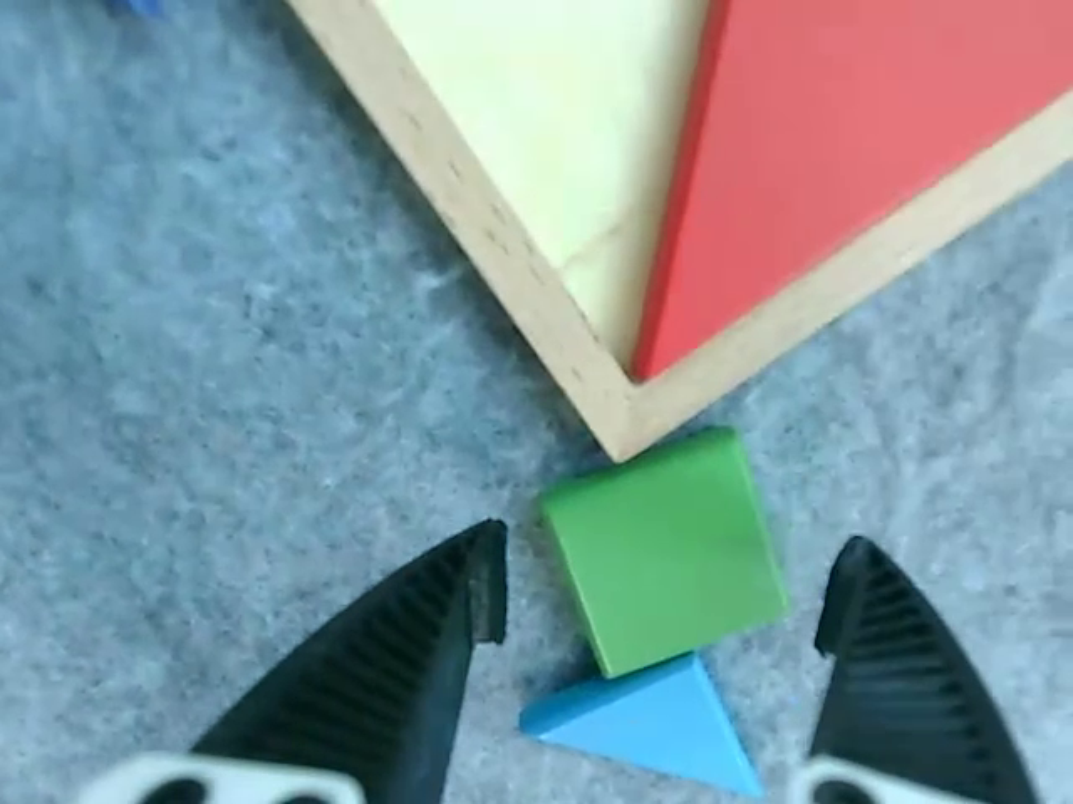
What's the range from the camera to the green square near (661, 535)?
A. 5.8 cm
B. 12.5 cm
B
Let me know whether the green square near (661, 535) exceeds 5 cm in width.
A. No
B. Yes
A
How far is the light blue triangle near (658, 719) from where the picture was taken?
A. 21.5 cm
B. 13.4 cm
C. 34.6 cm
B
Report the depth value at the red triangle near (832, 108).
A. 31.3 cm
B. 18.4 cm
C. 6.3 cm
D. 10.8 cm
D
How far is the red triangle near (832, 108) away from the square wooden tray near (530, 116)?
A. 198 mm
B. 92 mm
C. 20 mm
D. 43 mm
D
